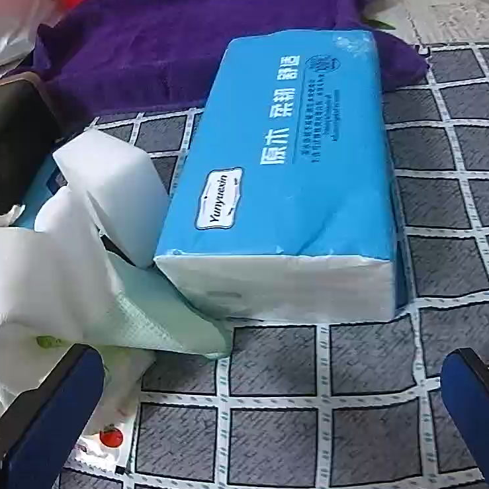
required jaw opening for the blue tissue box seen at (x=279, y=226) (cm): 8.5
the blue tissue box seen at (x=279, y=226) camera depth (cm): 14.1
